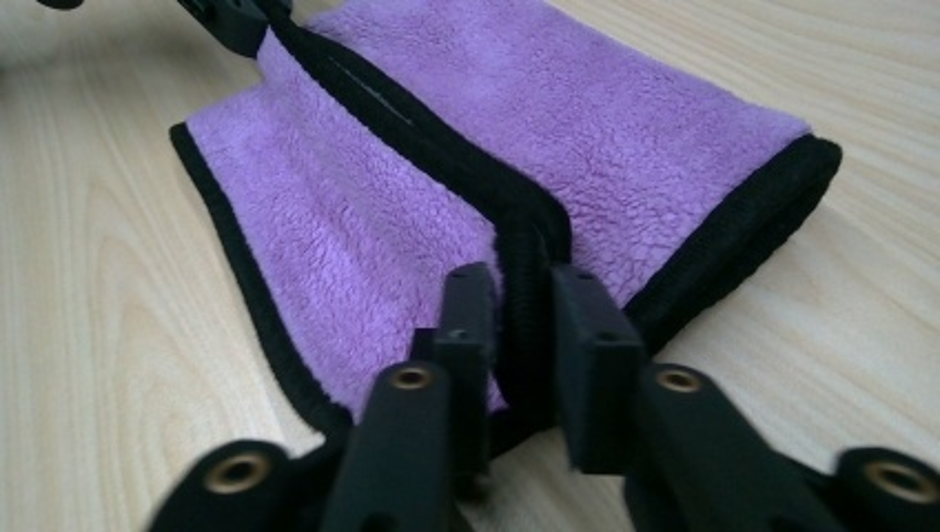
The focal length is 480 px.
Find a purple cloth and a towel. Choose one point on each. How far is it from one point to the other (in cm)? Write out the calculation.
Purple cloth: at (630, 138), depth ~ 14.4 cm
Towel: at (448, 125), depth ~ 17.4 cm
Offset in the image plane ~ 5.7 cm
Depth offset = 17.4 - 14.4 = 3.0 cm
Total distance = sqrt(offset in the image plane**2 + depth offset**2) = sqrt(5.7**2 + 3.0**2) = 6.4 cm
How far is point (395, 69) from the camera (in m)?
0.20
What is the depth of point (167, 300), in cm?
16.9
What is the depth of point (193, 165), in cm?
19.8
